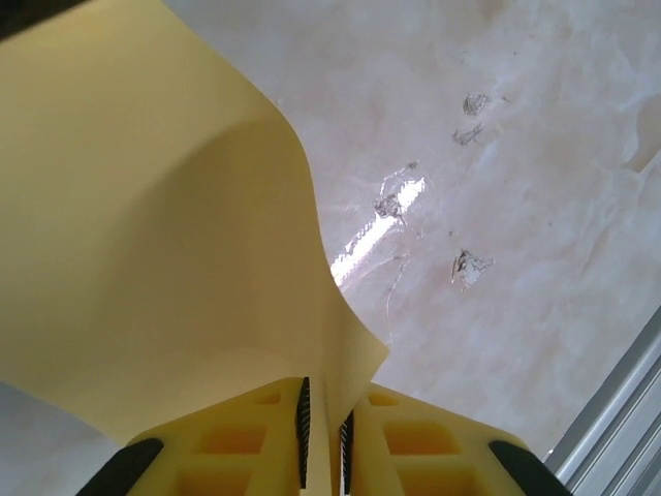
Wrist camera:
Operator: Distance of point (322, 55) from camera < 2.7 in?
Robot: no
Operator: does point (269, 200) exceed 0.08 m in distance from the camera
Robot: yes
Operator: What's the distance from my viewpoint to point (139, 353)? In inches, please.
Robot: 4.2 in
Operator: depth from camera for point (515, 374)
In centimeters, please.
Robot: 16.6 cm
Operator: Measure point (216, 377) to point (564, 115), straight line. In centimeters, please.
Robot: 15.4 cm
